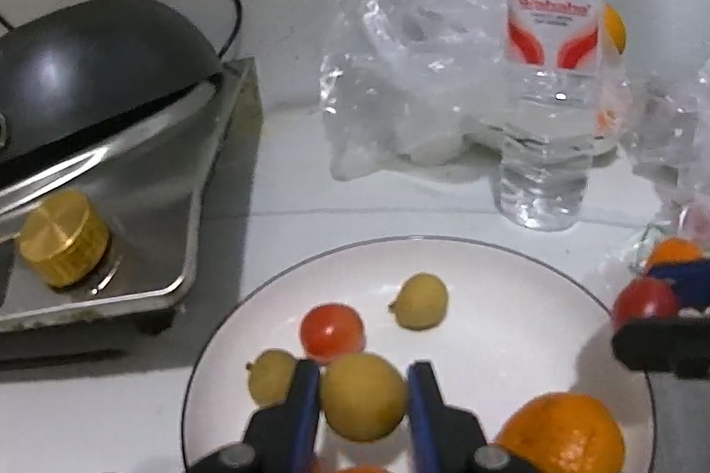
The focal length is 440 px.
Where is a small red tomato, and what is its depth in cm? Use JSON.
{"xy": [332, 331], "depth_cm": 17.8}
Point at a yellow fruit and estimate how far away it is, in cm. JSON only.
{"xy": [365, 395], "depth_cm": 11.2}
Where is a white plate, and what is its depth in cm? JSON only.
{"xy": [506, 291], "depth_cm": 19.9}
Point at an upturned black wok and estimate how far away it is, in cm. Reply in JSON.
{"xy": [78, 69], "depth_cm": 24.1}
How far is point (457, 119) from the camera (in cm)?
31.3
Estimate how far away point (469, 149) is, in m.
0.37
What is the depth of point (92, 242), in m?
0.15
